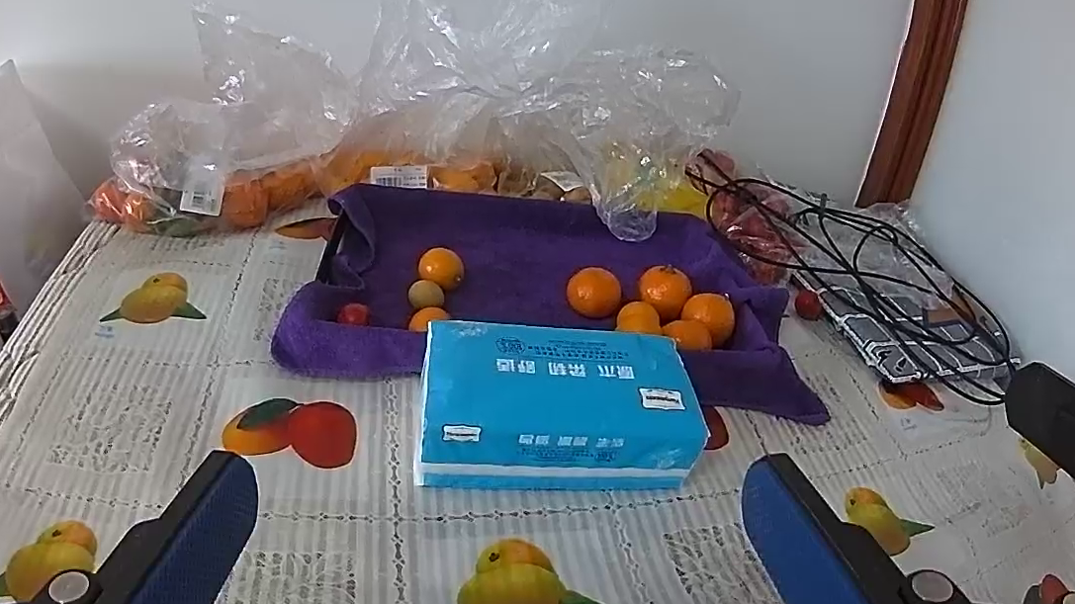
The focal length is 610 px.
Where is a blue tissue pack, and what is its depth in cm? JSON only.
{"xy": [523, 405], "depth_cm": 31.0}
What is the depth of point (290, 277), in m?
0.471
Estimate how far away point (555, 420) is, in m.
0.306
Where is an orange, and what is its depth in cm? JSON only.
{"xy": [705, 307], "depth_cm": 44.2}
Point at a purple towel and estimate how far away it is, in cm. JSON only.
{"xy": [518, 249], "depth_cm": 54.4}
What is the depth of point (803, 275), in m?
0.547
